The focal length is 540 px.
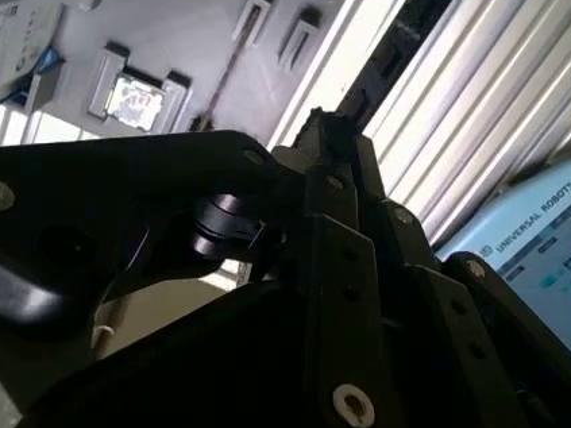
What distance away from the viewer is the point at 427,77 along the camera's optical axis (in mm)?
390

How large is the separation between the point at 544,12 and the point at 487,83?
62mm

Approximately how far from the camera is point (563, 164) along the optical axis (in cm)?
39.2

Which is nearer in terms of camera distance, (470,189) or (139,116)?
(139,116)

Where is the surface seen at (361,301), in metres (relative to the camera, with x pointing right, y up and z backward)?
(0.012, -0.013, -0.081)

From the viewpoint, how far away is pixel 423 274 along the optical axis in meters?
0.096

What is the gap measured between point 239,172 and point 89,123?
0.349 metres

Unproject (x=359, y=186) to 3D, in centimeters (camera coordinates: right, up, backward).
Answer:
(1.9, 0.7, -13.2)

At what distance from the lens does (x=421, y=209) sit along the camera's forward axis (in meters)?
0.450

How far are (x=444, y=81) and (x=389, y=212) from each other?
0.303 metres

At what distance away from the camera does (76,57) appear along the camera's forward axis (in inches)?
15.29

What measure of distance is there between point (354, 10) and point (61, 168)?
32.4 cm

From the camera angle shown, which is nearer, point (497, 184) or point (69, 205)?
point (69, 205)

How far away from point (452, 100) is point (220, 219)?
13.21 inches

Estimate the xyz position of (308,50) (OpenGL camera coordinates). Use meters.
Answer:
(0.016, 0.112, -0.361)

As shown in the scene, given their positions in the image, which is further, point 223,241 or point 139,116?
point 139,116

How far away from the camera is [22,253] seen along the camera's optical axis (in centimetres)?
6.9

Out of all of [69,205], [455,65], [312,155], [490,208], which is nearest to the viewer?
[69,205]

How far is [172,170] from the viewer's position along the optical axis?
0.313ft

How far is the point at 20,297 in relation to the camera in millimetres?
68

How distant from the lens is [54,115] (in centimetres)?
41.6

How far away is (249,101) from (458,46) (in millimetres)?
161

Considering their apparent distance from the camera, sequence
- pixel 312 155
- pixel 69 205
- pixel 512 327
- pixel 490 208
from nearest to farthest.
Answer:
pixel 69 205
pixel 512 327
pixel 312 155
pixel 490 208
